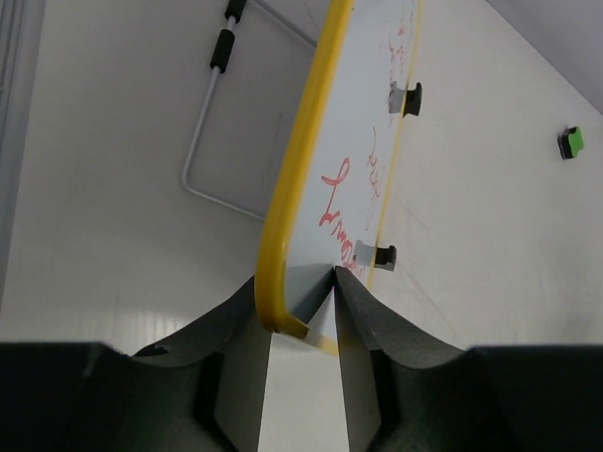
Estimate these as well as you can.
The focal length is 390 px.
Q: For the log: distance between point x=436, y=254 and the small green eraser seen at x=572, y=142 in centimeters? Number only.
A: 43.9
Q: Is the small green eraser seen at x=572, y=142 less than 100 cm away from where the picture was taken? (yes/no)
A: yes
Q: Based on this photo, what's the distance between point x=109, y=78 and point x=240, y=162 in centimeters? Number only.
A: 8.8
Q: depth from camera for point x=436, y=254
(Unit: centimeters) Number only.
A: 38.3
